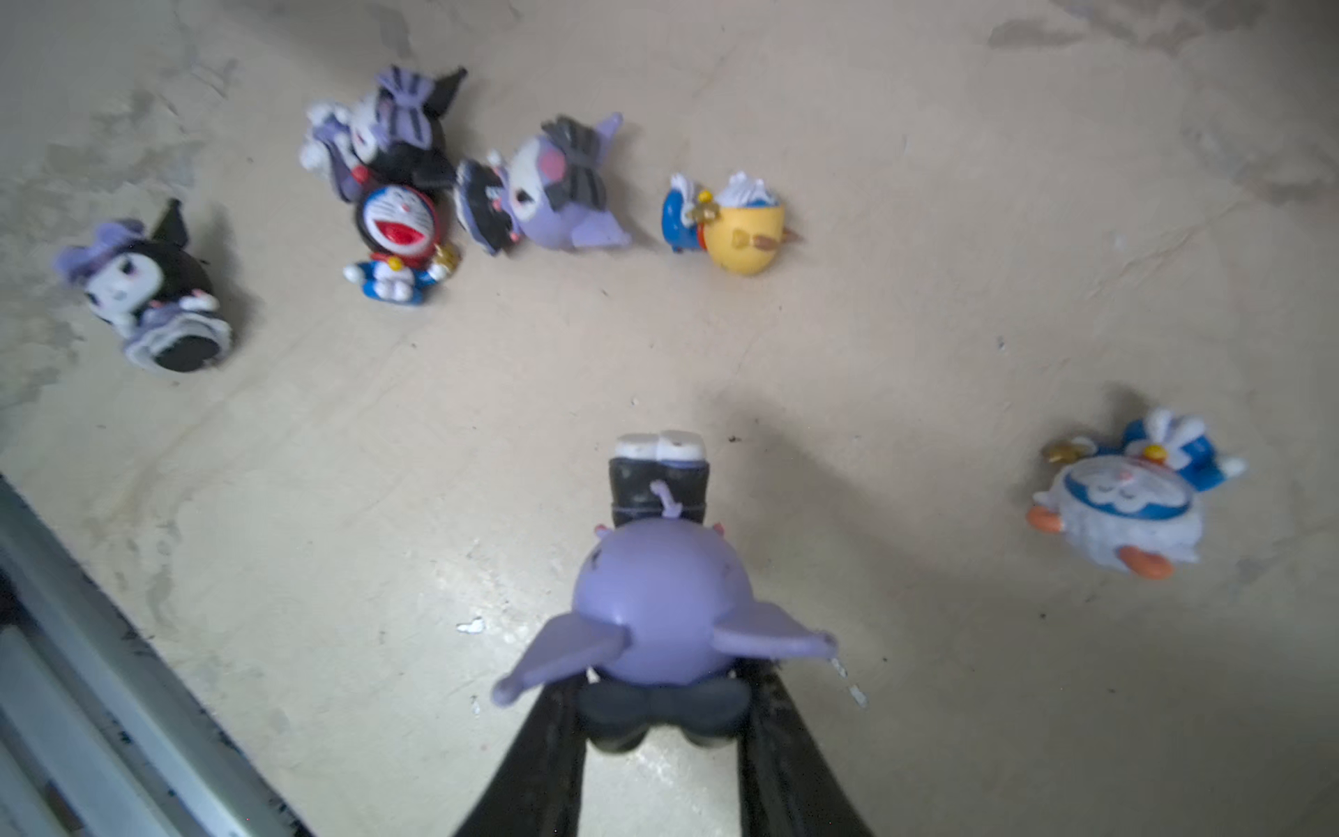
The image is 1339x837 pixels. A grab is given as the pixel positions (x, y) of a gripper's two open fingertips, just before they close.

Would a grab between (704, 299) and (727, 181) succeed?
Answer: Yes

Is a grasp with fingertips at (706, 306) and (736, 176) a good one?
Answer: Yes

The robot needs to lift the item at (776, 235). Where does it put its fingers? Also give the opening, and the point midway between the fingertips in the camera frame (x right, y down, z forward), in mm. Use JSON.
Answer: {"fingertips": [[646, 235], [799, 243]], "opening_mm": 56, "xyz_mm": [22, -60, 174]}

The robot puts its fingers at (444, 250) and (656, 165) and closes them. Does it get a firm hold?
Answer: Yes

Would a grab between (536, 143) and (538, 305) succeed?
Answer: Yes

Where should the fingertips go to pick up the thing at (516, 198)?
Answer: [[463, 269], [659, 142]]

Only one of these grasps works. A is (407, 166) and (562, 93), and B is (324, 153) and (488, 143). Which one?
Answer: B

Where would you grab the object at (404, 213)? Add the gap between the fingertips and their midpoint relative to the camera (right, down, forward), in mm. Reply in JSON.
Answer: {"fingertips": [[330, 235], [483, 158]], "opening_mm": 71, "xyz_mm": [-106, -84, 196]}

